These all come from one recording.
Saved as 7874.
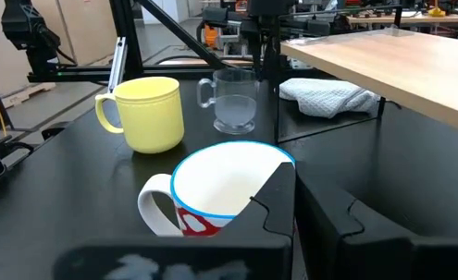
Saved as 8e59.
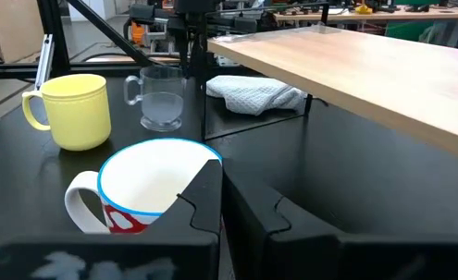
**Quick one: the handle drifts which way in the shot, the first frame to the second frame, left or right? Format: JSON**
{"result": "left"}

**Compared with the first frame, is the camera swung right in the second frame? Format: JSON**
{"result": "yes"}

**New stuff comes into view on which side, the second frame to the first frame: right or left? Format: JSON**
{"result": "left"}

